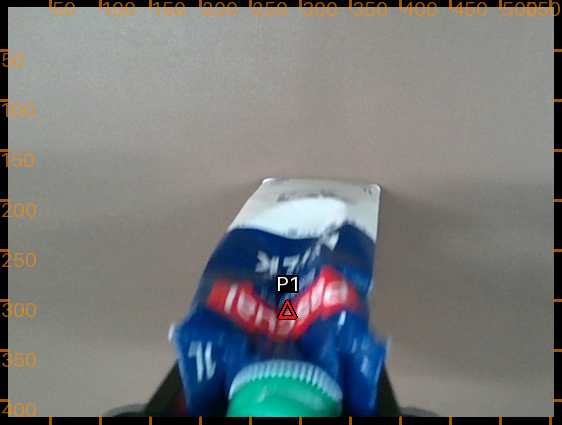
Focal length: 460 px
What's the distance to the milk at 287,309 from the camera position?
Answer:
5.0 in
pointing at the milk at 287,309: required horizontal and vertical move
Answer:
Right by 0.1 in, up by 1.5 in
